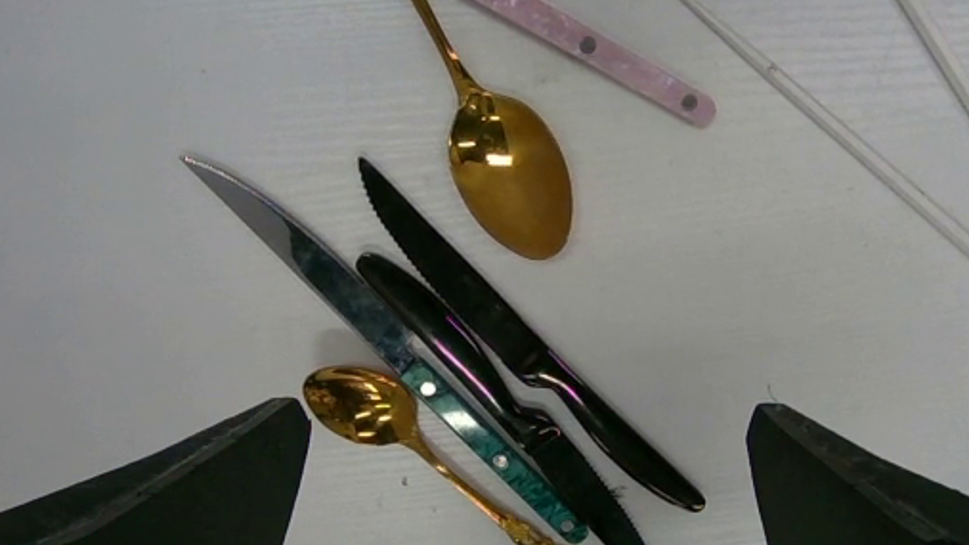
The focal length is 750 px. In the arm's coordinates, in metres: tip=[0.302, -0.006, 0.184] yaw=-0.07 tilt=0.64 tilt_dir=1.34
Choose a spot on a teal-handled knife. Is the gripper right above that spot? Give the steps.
Teal-handled knife: pixel (392, 350)
Going straight down, the gripper lands at: (492, 272)
Gap right in the picture ≈ -0.043 m
Gap up in the picture ≈ -0.032 m
Picture right, in the arm's axes = (cos(yaw), sin(yaw)) = (cos(-0.07), sin(-0.07)) = (0.998, -0.070)
Picture up, in the arm's axes = (-sin(yaw), cos(yaw)) = (0.070, 0.998)
Move = gap right · picture right + gap up · picture up = -0.043 · (0.998, -0.070) + (-0.032) · (0.070, 0.998) = (-0.045, -0.029) m
Goal = tip + move = (0.302, -0.006) + (-0.045, -0.029) = (0.257, -0.035) m
Length of the move = √((-0.045)² + (-0.029)²) = 0.054 m
Lined up (within 0.02 m)? 0.054 ≥ 0.02, so no
